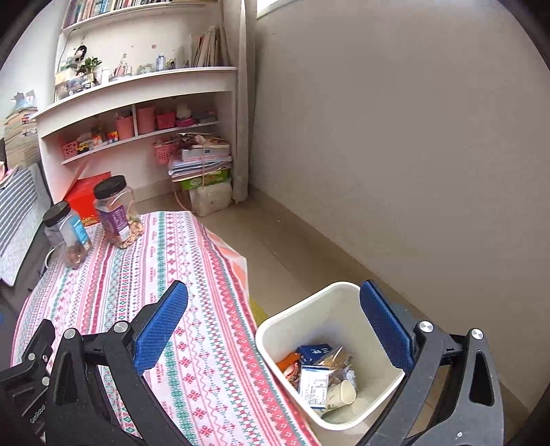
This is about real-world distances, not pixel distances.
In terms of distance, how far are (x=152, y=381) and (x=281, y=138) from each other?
946 millimetres

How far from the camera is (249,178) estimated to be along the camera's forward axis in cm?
122.6

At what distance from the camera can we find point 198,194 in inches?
39.62

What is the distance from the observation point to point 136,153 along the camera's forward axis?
108.1cm

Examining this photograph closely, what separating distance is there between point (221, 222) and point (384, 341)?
3.369ft

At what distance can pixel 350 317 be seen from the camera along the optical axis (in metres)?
0.40

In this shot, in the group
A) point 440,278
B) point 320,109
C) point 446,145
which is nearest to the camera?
point 446,145

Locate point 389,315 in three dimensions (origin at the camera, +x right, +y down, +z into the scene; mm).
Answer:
(47, 38, 73)

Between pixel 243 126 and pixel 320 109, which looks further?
pixel 243 126

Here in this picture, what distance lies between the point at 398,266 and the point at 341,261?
24.5cm

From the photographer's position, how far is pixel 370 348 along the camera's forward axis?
367 millimetres

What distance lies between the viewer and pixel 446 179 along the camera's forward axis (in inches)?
14.83

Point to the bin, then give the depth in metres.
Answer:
(271,329), 0.330 metres

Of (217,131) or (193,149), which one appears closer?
(193,149)

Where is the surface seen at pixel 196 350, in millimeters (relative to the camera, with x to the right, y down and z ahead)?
(-123, 198, 272)

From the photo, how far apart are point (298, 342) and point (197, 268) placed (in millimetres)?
287

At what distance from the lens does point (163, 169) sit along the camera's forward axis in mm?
1235

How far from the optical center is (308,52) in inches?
23.18
